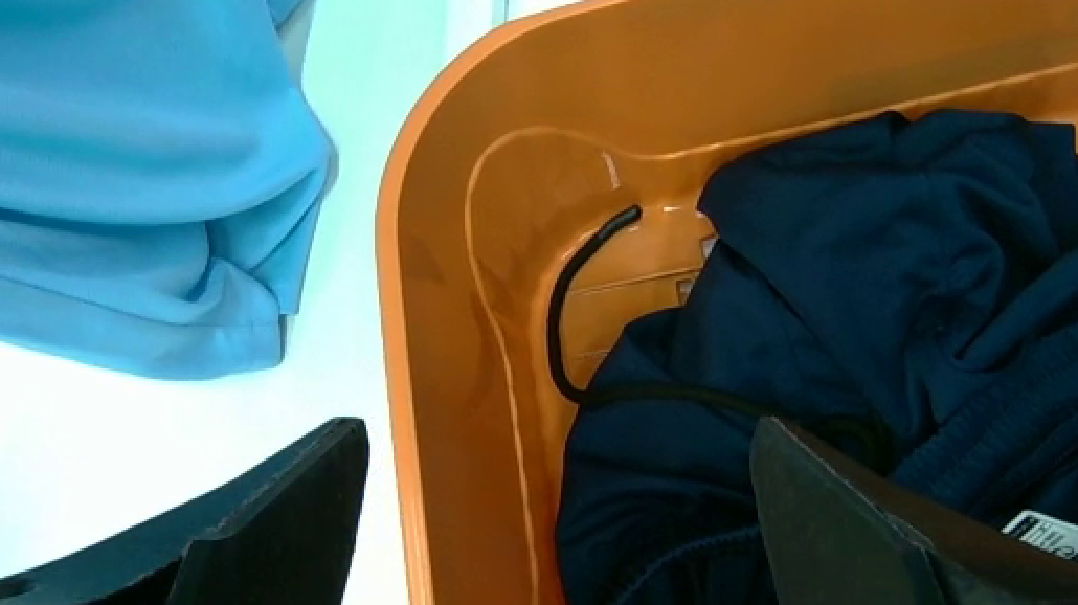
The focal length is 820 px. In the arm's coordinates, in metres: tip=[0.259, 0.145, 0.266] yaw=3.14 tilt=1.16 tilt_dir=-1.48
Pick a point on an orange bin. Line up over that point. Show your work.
Orange bin: at (421, 239)
Spot straight below the gripper: (668, 509)
Error right in the picture ≈ -0.071 m
Error up in the picture ≈ 0.087 m
Picture right, in the arm's axes = (cos(yaw), sin(yaw)) = (cos(3.14), sin(3.14)) = (-1.000, 0.002)
Picture up, in the arm's axes = (-sin(yaw), cos(yaw)) = (-0.002, -1.000)
Move = error right * picture right + error up * picture up = -0.071 * (-1.000, 0.002) + 0.087 * (-0.002, -1.000) = (0.071, -0.087) m
Goal = tip + move = (0.259, 0.145) + (0.071, -0.087) = (0.330, 0.058) m
Distance to move = sqrt(0.071^2 + (-0.087)^2) = 0.112 m
Lined up before the move (within 0.02 m)? 0.112 >= 0.02, so no
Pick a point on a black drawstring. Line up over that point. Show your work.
Black drawstring: at (555, 329)
Spot straight below the gripper: (668, 509)
Error right in the picture ≈ -0.053 m
Error up in the picture ≈ 0.088 m
Picture right, in the arm's axes = (cos(yaw), sin(yaw)) = (cos(3.14), sin(3.14)) = (-1.000, 0.002)
Picture up, in the arm's axes = (-sin(yaw), cos(yaw)) = (-0.002, -1.000)
Move = error right * picture right + error up * picture up = -0.053 * (-1.000, 0.002) + 0.088 * (-0.002, -1.000) = (0.053, -0.088) m
Goal = tip + move = (0.259, 0.145) + (0.053, -0.088) = (0.312, 0.057) m
Distance to move = sqrt(0.053^2 + (-0.088)^2) = 0.103 m
Lined up before the move (within 0.02 m)? 0.103 >= 0.02, so no
